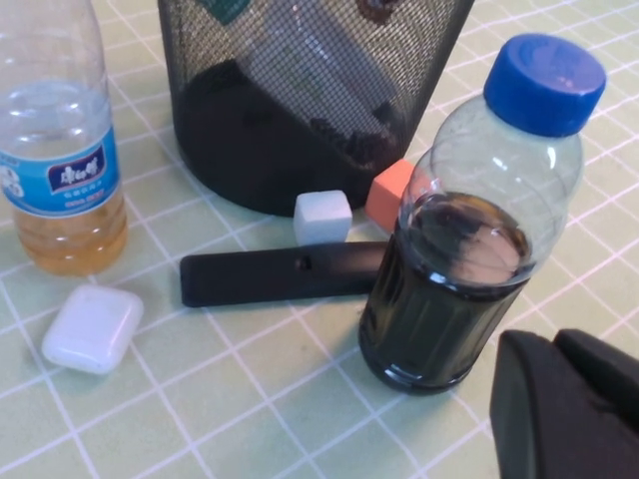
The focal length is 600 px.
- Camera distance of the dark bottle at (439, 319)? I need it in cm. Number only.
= 28.9
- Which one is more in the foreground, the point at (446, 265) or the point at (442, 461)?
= point at (446, 265)
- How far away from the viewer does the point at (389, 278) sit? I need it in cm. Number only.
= 30.6
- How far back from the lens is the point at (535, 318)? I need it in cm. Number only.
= 39.9
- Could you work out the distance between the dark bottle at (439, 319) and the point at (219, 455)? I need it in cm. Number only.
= 13.5
